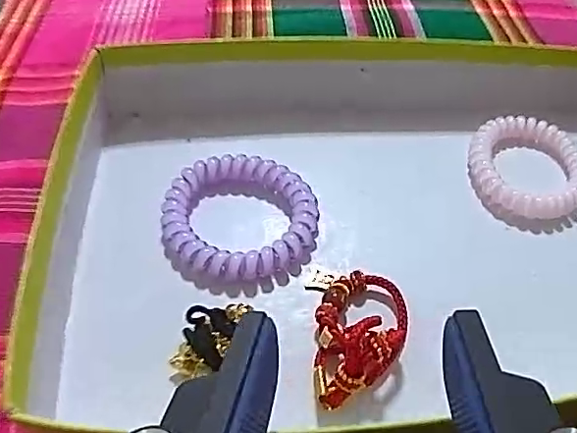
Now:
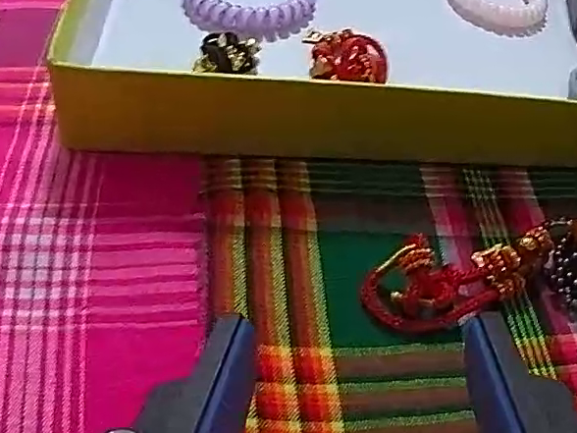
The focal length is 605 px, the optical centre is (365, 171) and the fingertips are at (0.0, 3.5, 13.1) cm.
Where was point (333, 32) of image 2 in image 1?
[340, 277]
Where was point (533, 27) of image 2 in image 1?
[575, 212]
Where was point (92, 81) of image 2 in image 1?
out of view
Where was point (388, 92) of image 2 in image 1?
[405, 427]
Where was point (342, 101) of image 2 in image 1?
out of view
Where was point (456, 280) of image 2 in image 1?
out of view
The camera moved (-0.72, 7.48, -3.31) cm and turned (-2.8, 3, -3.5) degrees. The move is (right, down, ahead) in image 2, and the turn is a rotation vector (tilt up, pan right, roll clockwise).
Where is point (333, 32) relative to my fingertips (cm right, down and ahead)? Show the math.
In image 1: (340, 277)
Lens distortion: small
Corrected for the turn = (340, 277) rotated by (2.8, -3, 3.5) degrees = (303, 244)
Shift in y = 244 − 32 = 212 px
Pixels from centre = 244 − 171 = 73 px
Depth = (focal length × move down − pixels from centre × move ahead) / shift = (605 × 7.48 − 73 × (-3.31)) / 212 = (4525.4 − (-241.63)) / 212 = 4767.03 / 212 = 22.5 cm
Right of the camera = (x − centre x) × depth / focal length = (333 − 365) × 22.5 / 605 = -1.2 cm
Down from the camera = (y − centre y) × depth / focal length = (32 − 171) × 22.5 / 605 = -5.2 cm
Offset = (right, down, depth) − fingertips = (-1.2, -5.2, 22.5) − (0.0, 3.5, 13.1) = (-1.2, -8.7, 9.4) cm
Would the fingertips close on that exact spot? no
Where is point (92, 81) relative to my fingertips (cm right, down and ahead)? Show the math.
In image 1: out of view, so can't triangulate
Depth ≈ 15.0 cm
Right of the camera ≈ -7.3 cm
Down from the camera ≈ -2.4 cm
Offset = (right, down, depth) − fingertips = (-7.3, -2.4, 15.0) − (0.0, 3.5, 13.1) = (-7.3, -5.9, 1.9) cm
Would the fingertips close on that exact spot? no
